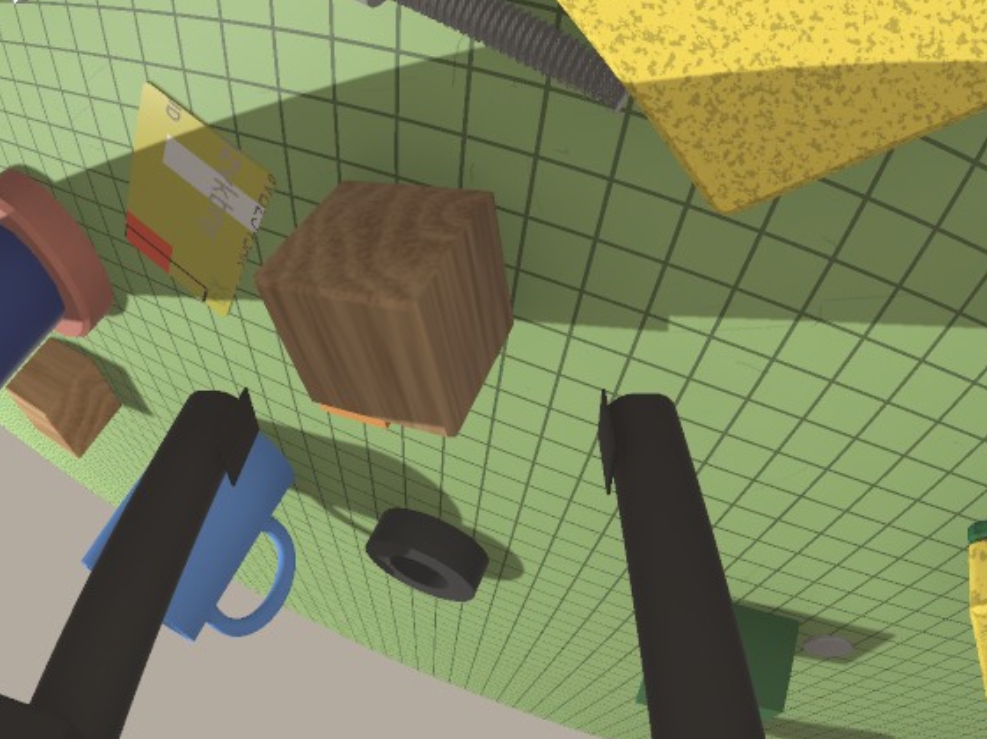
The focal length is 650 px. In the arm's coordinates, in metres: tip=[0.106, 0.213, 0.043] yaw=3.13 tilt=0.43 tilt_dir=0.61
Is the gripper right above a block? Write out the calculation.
Block: at (64, 396)
Spot straight below the gripper: (522, 234)
Offset right in the picture ~ -0.270 m
Offset up in the picture ~ -0.156 m
Picture right, in the arm's axes = (cos(yaw), sin(yaw)) = (cos(3.13), sin(3.13)) = (-1.000, 0.012)
Picture up, in the arm's axes = (-sin(yaw), cos(yaw)) = (-0.012, -1.000)
Move = offset right * picture right + offset up * picture up = -0.270 * (-1.000, 0.012) + (-0.156) * (-0.012, -1.000) = (0.272, 0.153) m
New position = tip + move = (0.106, 0.213) + (0.272, 0.153) = (0.378, 0.366) m
Length of the move = sqrt(0.272**2 + 0.153**2) = 0.312 m
Lined up (within 0.02 m)? 0.312 >= 0.02, so no
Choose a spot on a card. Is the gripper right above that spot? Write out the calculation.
Card: at (192, 199)
Spot straight below the gripper: (522, 234)
Offset right in the picture ~ -0.113 m
Offset up in the picture ~ -0.011 m (measured parallel to the ground, though from here the point appears above the landing spot)
Picture right, in the arm's axes = (cos(yaw), sin(yaw)) = (cos(3.13), sin(3.13)) = (-1.000, 0.012)
Picture up, in the arm's axes = (-sin(yaw), cos(yaw)) = (-0.012, -1.000)
Move = offset right * picture right + offset up * picture up = -0.113 * (-1.000, 0.012) + (-0.011) * (-0.012, -1.000) = (0.113, 0.010) m
New position = tip + move = (0.106, 0.213) + (0.113, 0.010) = (0.219, 0.223) m
Length of the move = sqrt(0.113**2 + 0.010**2) = 0.113 m
Lined up (within 0.02 m)? 0.113 >= 0.02, so no
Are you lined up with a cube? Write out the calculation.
Cube: at (393, 301)
Spot straight below the gripper: (522, 234)
Offset right in the picture ~ -0.011 m
Offset up in the picture ~ 0.011 m (measured parallel to the ground, though from here the point appears below the landing spot)
Picture right, in the arm's axes = (cos(yaw), sin(yaw)) = (cos(3.13), sin(3.13)) = (-1.000, 0.012)
Picture up, in the arm's axes = (-sin(yaw), cos(yaw)) = (-0.012, -1.000)
Move = offset right * picture right + offset up * picture up = -0.011 * (-1.000, 0.012) + 0.011 * (-0.012, -1.000) = (0.011, -0.011) m
New position = tip + move = (0.106, 0.213) + (0.011, -0.011) = (0.117, 0.202) m
Length of the move = sqrt(0.011**2 + (-0.011)**2) = 0.016 m
Lined up (within 0.02 m)? 0.016 < 0.02, so yes
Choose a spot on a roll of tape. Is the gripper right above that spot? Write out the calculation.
Roll of tape: at (431, 549)
Spot straight below the gripper: (522, 234)
Offset right in the picture ~ -0.036 m
Offset up in the picture ~ -0.173 m
Picture right, in the arm's axes = (cos(yaw), sin(yaw)) = (cos(3.13), sin(3.13)) = (-1.000, 0.012)
Picture up, in the arm's axes = (-sin(yaw), cos(yaw)) = (-0.012, -1.000)
Move = offset right * picture right + offset up * picture up = -0.036 * (-1.000, 0.012) + (-0.173) * (-0.012, -1.000) = (0.038, 0.173) m
New position = tip + move = (0.106, 0.213) + (0.038, 0.173) = (0.144, 0.386) m
Length of the move = sqrt(0.038**2 + 0.173**2) = 0.177 m
Lined up (within 0.02 m)? 0.177 >= 0.02, so no
